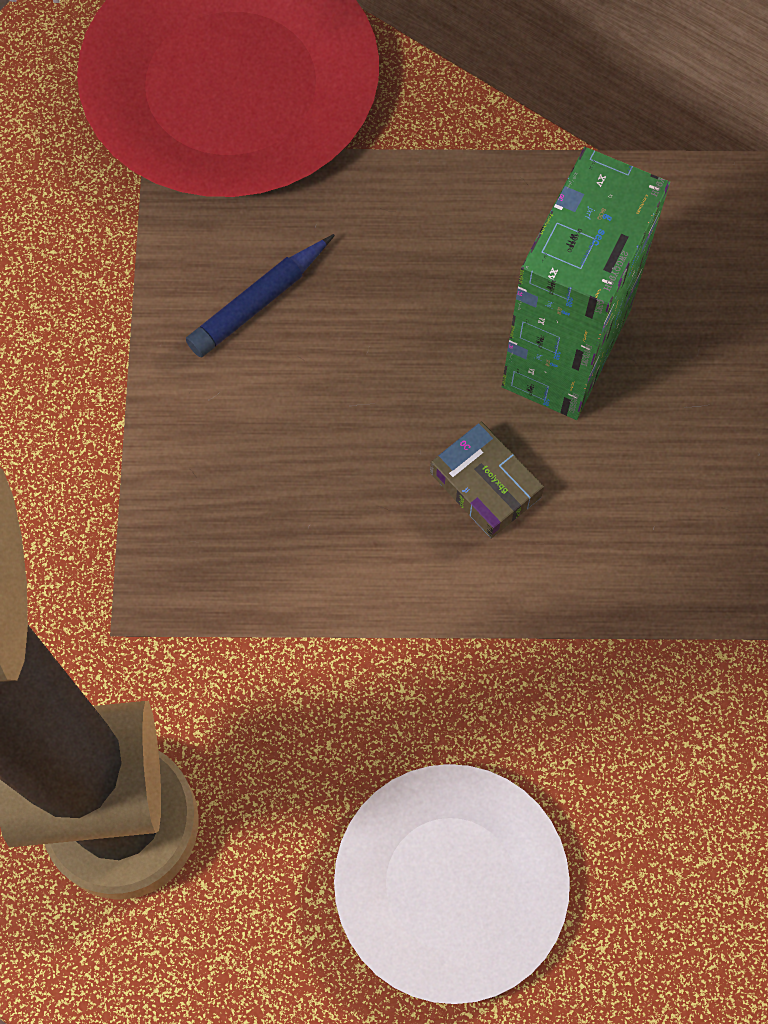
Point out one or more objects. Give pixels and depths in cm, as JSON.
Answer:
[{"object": "marker", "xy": [253, 299], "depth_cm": 116.2}, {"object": "plate", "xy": [451, 884], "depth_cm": 102.9}]

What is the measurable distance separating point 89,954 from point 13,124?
628 millimetres

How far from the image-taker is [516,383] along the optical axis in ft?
3.738

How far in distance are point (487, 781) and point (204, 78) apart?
58.9cm

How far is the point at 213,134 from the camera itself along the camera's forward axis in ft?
4.028

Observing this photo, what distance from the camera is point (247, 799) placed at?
105.2 cm

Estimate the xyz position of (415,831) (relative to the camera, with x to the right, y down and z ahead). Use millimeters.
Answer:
(20, 208, 1040)

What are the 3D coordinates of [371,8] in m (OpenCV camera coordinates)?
(-0.014, -0.559, 1.778)

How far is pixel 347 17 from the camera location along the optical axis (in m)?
1.248

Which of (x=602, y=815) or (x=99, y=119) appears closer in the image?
(x=602, y=815)

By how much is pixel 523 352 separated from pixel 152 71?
394 millimetres

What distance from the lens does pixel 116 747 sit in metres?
0.847

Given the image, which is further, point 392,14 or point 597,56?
point 392,14

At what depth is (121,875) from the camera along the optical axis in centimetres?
100.0

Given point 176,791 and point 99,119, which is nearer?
point 176,791

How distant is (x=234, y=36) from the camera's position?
126.0cm

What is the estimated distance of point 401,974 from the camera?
39.35 inches

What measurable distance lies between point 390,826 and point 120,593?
24.6cm
